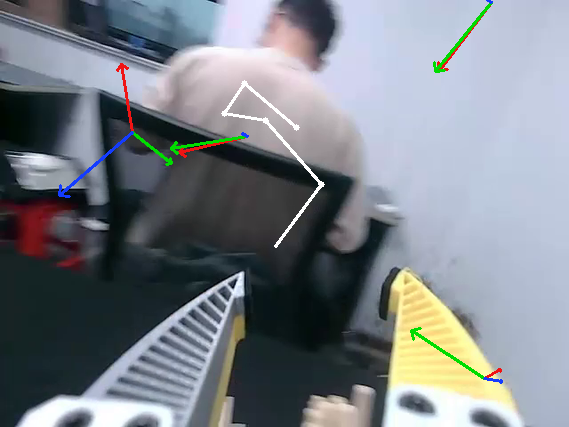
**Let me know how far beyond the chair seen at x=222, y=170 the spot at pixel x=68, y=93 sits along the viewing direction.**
1267mm more distance.

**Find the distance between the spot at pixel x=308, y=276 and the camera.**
836mm or so.

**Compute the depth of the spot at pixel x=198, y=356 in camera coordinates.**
The spot at pixel x=198, y=356 sits about 91mm away.

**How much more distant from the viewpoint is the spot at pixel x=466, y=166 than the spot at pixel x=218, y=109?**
The spot at pixel x=466, y=166 is farther by 995mm.

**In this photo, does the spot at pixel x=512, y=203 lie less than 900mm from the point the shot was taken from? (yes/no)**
No.

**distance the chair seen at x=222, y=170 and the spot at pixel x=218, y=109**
Approximately 111mm.

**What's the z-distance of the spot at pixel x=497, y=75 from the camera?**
Somewhere near 1656mm.

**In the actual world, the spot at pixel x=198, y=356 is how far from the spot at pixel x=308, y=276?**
754mm

